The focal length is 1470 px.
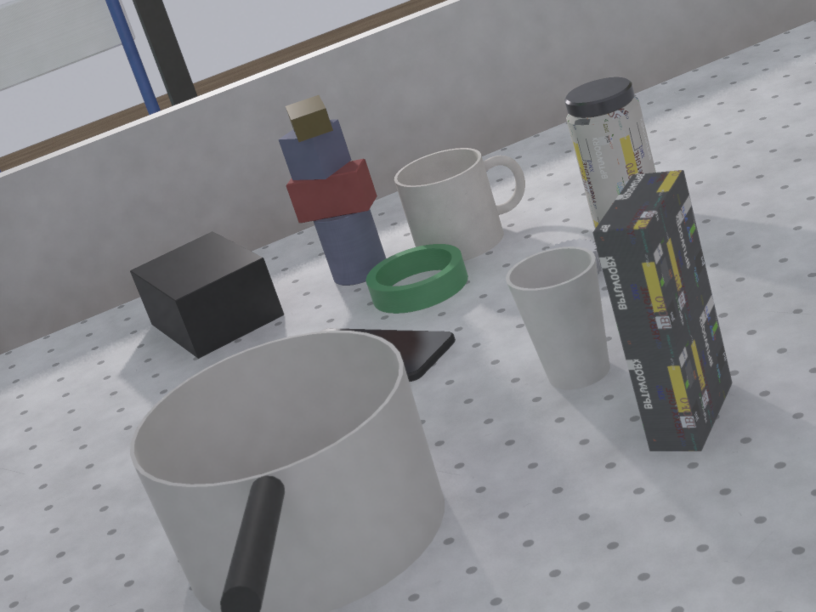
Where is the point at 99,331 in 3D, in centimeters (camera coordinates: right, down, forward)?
(-32.6, 2.7, 155.4)

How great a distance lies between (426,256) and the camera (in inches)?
56.51

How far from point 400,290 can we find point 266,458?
0.902 ft

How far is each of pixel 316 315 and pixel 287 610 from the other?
0.485 metres

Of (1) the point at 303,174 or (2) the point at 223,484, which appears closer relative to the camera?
(2) the point at 223,484

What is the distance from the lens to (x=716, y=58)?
1.851m

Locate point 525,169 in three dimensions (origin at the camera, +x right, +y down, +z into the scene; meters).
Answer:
(0.129, -0.150, 1.615)

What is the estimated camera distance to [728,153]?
1.488 metres

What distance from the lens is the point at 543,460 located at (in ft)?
3.521

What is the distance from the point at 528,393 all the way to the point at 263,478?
0.306 meters

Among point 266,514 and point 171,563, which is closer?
point 266,514

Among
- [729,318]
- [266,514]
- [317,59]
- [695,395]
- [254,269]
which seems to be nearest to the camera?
[266,514]

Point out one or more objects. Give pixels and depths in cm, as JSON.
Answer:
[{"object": "cup", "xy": [563, 314], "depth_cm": 111.5}, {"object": "box", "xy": [207, 293], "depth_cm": 140.3}]

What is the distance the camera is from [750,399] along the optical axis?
41.93 inches

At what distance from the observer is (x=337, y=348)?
3.617ft

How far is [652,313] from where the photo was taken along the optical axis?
3.225ft

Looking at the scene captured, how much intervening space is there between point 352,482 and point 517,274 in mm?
272

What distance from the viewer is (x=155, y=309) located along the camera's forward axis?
147.7 cm
